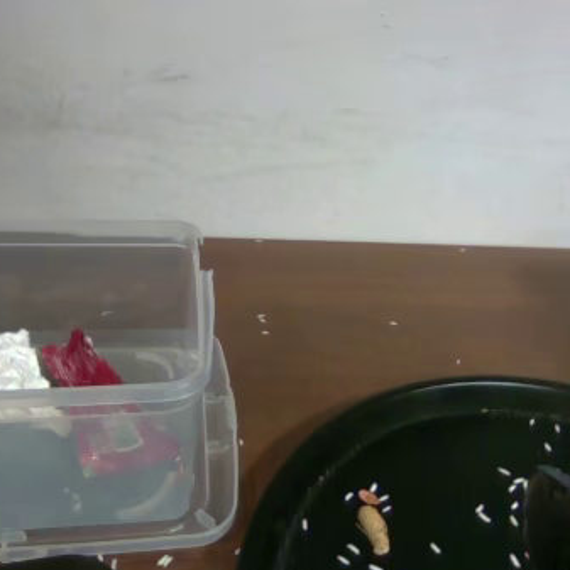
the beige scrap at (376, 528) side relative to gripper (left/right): right
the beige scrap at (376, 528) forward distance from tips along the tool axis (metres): 0.135
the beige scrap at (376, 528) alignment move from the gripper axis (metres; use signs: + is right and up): 0.061, -0.158
